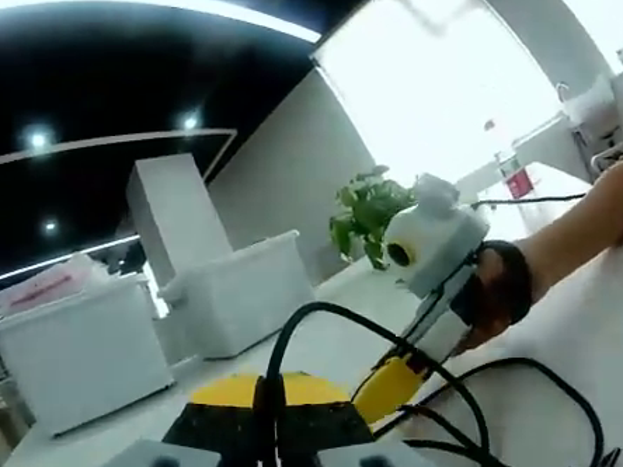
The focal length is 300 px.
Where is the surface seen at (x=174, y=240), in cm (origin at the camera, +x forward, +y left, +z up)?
(271.3, 134.7, -7.3)

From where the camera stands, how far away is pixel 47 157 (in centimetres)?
201.9

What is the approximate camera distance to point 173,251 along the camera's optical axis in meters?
2.661

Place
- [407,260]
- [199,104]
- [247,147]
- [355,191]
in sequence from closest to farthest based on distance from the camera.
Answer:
[407,260], [355,191], [199,104], [247,147]

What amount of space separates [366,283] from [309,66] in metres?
2.852

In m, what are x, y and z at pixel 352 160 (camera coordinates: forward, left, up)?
(2.855, -0.419, 0.714)

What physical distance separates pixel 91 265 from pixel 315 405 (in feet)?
2.079

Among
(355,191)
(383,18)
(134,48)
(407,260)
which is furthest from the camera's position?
(383,18)

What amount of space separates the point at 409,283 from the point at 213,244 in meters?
2.985

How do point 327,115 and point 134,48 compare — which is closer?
point 134,48

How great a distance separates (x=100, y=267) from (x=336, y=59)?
293.7cm

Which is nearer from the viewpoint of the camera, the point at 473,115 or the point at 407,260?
the point at 407,260

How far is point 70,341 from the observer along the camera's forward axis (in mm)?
423

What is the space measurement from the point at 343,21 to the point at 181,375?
316.6 centimetres

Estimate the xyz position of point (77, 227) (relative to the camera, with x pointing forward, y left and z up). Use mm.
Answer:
(3358, 3397, 74)

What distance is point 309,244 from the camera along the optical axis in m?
3.446

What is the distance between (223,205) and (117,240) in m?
1.970

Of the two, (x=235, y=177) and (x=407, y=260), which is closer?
(x=407, y=260)

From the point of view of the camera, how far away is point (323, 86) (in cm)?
285.7

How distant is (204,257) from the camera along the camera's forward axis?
9.391ft

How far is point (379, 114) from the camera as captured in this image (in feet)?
8.503

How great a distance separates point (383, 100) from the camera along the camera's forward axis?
2.531 meters

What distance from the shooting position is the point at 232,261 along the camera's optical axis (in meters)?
0.705
